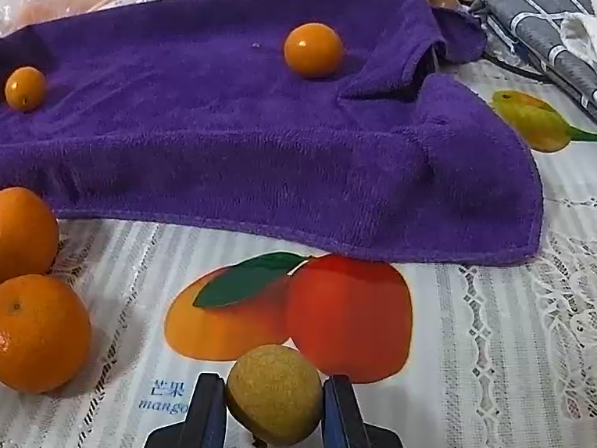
Input: Estimate the small yellow fruit at 274,385's real width, not how big it looks in the image.
A: 46 millimetres
B: 25 millimetres
Output: B
Input: Is the orange at 31,328 or is the purple towel the farther one from the camera?
A: the orange
B: the purple towel
Output: B
Input: How far do you reckon the orange at 31,328 is from the small yellow fruit at 274,385?
A: 79 millimetres
B: 40 millimetres
Output: A
